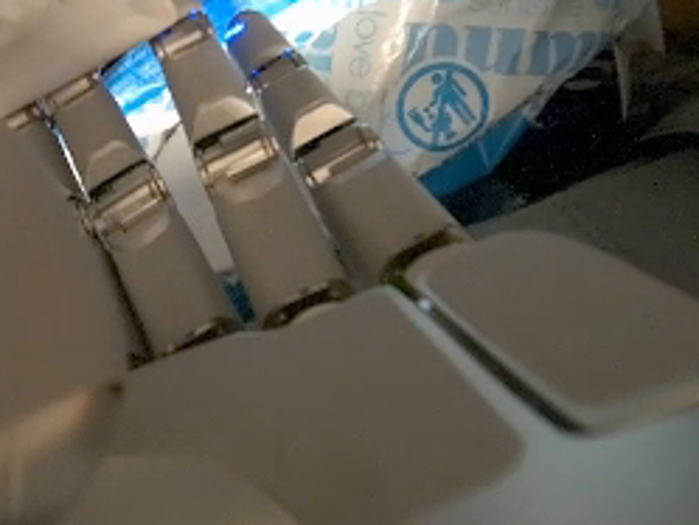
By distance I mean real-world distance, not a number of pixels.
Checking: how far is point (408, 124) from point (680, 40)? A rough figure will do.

Approximately 10 cm.

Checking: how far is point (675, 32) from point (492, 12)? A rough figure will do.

Approximately 8 cm.

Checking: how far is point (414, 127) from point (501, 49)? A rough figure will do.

Approximately 3 cm.

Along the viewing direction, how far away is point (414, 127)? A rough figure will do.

The depth is 23 cm.

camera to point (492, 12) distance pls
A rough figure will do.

Maybe 22 cm.

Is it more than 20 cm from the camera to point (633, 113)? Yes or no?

Yes.

